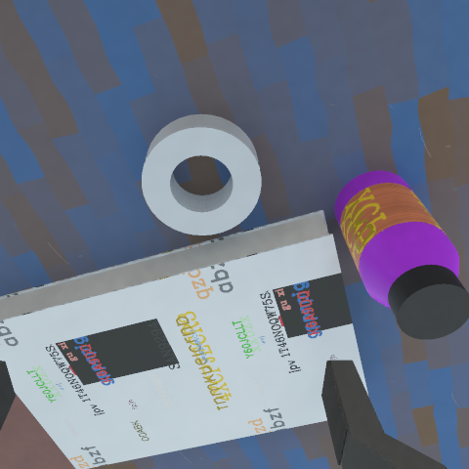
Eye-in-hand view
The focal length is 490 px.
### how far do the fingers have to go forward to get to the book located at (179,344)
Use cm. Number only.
12.0

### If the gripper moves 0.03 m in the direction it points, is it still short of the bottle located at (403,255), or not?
yes

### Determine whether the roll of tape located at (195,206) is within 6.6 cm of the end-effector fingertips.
no

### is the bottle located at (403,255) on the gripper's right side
yes

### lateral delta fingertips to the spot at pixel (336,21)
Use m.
0.070 to the right

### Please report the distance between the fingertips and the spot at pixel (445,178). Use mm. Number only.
201

